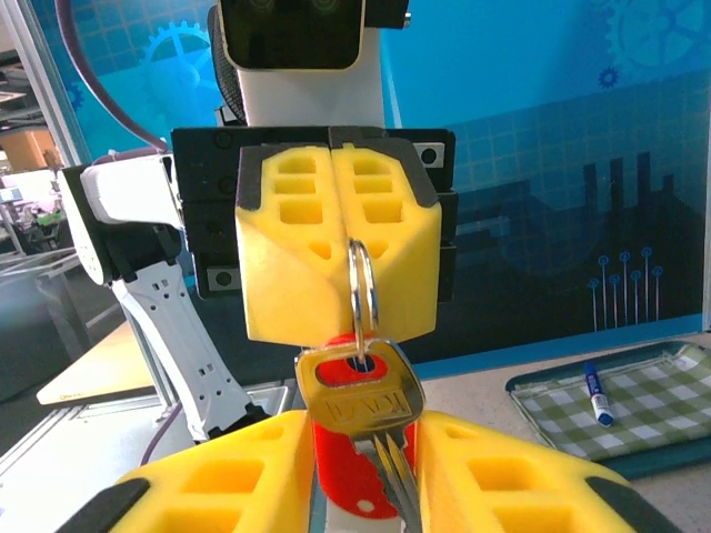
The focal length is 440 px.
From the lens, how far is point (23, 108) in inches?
174.01

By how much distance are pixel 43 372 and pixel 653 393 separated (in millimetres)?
3612

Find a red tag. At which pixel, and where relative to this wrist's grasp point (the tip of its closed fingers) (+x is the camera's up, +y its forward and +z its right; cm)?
[353, 472], offset (-0.8, -0.1, -0.2)

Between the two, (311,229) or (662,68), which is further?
(662,68)

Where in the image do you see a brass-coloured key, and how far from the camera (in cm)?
(358, 389), 8.4 cm

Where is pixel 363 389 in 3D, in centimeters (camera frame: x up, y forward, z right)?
(-2.3, 8.4, 0.1)

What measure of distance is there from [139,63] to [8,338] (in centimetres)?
305.2

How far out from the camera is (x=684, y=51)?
2.126 feet

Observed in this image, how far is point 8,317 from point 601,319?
137.07 inches

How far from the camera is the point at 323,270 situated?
0.089 m

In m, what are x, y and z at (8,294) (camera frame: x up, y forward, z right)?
(-0.160, 2.895, -2.347)

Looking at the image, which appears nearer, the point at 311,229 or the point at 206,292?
the point at 311,229

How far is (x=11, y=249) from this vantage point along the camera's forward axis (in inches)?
162.51

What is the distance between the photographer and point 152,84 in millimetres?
679

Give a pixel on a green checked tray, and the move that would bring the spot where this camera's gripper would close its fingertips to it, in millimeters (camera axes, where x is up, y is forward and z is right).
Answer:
(667, 383), offset (-123, 510, 433)

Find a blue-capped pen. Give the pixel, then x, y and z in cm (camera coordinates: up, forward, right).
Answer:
(597, 393), at (-16.8, 59.1, 32.9)

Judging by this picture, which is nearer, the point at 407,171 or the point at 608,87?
the point at 407,171

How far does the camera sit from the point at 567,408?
1.962ft

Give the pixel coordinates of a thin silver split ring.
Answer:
[361, 283]

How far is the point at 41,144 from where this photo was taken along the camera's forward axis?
4.483 meters

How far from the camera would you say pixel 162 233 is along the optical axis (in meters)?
0.470
